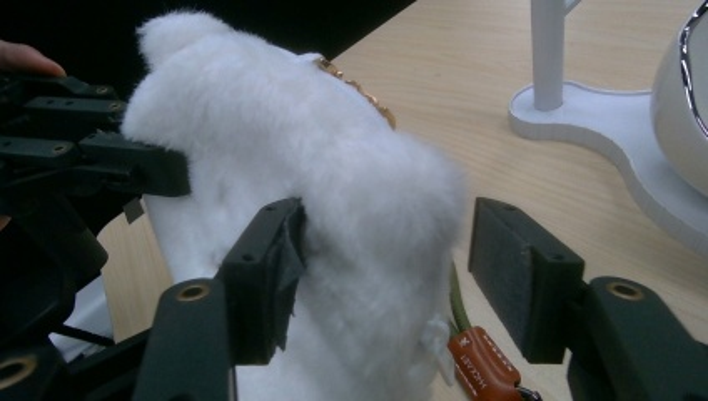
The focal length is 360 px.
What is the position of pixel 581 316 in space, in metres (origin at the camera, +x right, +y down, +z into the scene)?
(0.042, 0.021, 0.066)

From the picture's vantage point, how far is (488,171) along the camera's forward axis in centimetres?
27.3

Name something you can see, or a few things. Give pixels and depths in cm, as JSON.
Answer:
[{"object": "brown leather tag", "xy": [480, 365], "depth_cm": 17.3}]

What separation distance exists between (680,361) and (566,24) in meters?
0.424

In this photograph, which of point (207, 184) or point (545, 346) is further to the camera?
point (207, 184)

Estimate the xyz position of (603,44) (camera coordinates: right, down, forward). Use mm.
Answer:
(231, -145, 330)

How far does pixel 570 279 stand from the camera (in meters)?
0.067

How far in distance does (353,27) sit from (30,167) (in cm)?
63.0

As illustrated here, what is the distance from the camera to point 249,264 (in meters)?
0.064

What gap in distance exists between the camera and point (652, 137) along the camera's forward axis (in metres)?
0.224

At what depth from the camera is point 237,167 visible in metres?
0.122

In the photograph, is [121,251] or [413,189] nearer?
[413,189]

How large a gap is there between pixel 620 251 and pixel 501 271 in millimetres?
163

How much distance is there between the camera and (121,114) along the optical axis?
15.1 cm

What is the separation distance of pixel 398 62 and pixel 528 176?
0.250m

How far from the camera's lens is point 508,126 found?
0.299 metres

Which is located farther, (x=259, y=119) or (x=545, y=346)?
(x=259, y=119)

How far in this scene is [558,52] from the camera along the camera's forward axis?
0.247 m
